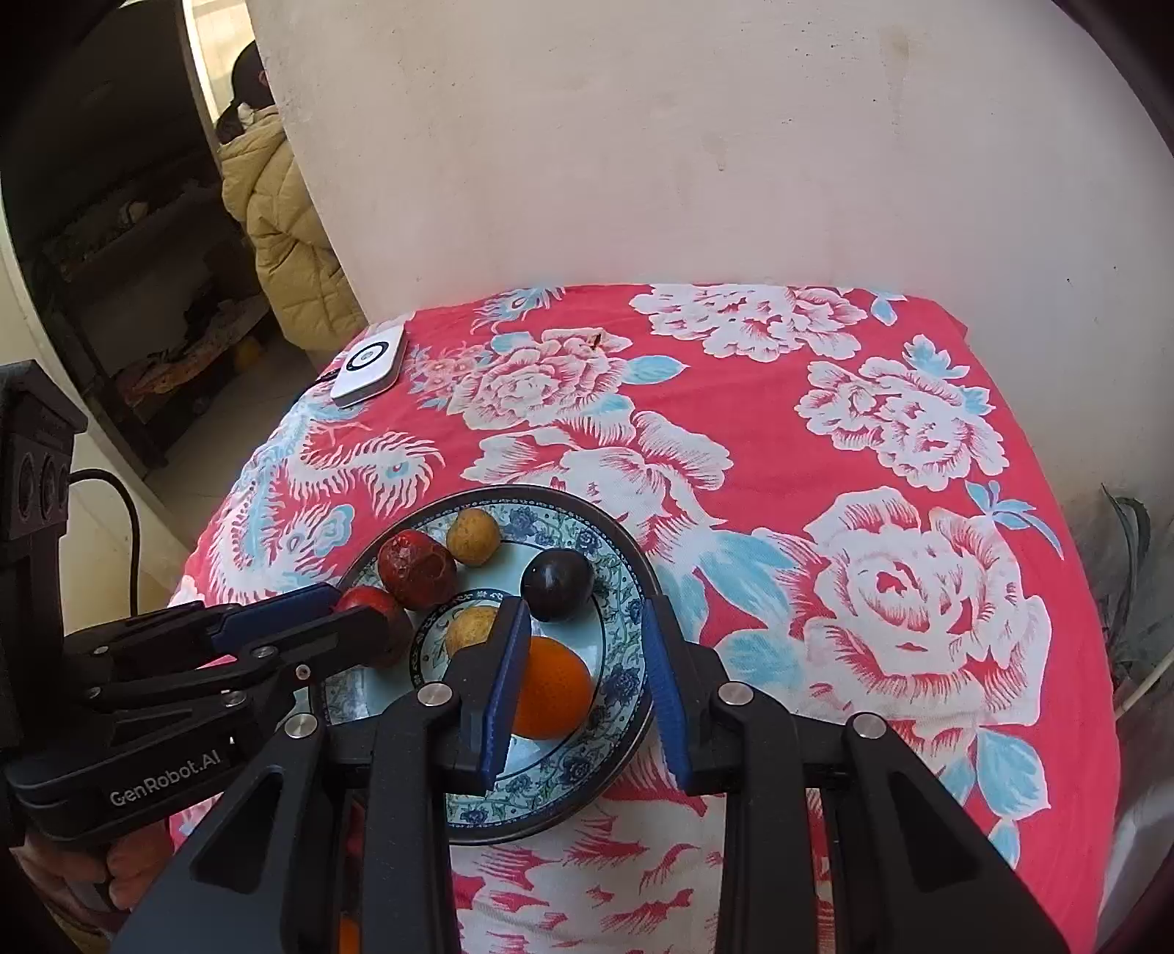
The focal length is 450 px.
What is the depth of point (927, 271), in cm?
25.6
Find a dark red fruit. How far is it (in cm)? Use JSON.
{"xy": [417, 571], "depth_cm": 16.2}
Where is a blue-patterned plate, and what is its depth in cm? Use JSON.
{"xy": [548, 780], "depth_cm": 12.3}
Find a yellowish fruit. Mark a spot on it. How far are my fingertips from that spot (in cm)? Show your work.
Where the fingertips would meet: pixel (592, 618), depth ≈ 12.9 cm
Yellowish fruit: pixel (475, 534), depth ≈ 17.6 cm
Forward = object depth - fingertip depth = 17.6 - 12.9 = 4.7 cm
Right of the fingertips ≈ -4.6 cm
Down from the fingertips ≈ -2.0 cm
Total distance = √(forward² + right² + down²) = √(4.7² + (-4.6)² + (-2.0)²) = 6.9 cm
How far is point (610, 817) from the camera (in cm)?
11.7
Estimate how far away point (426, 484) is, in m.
0.238
